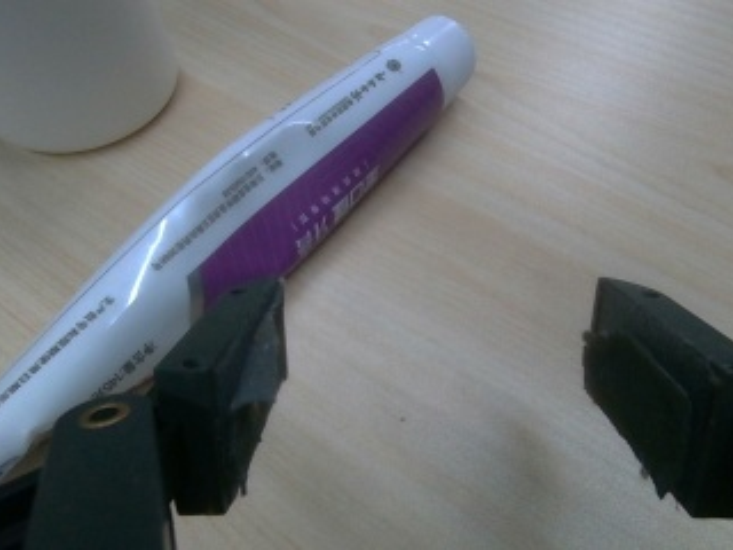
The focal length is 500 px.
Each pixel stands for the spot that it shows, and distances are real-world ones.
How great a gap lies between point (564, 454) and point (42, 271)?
0.160 metres

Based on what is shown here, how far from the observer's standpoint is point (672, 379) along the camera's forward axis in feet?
0.222

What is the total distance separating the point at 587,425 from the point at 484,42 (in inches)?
6.24

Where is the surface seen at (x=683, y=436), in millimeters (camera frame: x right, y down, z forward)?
(43, 22, 64)

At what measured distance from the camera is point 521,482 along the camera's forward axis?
12.0 cm

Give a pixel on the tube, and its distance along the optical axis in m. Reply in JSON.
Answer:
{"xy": [250, 216], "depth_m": 0.136}

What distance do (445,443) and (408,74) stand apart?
4.32 inches

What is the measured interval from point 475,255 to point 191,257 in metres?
0.082

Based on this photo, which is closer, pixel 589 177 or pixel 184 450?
pixel 184 450

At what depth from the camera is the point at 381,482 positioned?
12.2 cm

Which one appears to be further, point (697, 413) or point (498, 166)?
point (498, 166)

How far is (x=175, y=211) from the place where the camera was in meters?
0.125

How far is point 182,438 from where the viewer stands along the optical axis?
0.069 metres

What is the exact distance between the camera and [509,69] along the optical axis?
0.196 m

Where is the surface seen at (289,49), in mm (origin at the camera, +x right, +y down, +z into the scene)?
(-32, -94, 208)

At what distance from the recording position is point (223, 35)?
21.4 cm

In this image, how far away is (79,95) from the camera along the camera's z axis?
163mm

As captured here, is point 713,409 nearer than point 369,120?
Yes
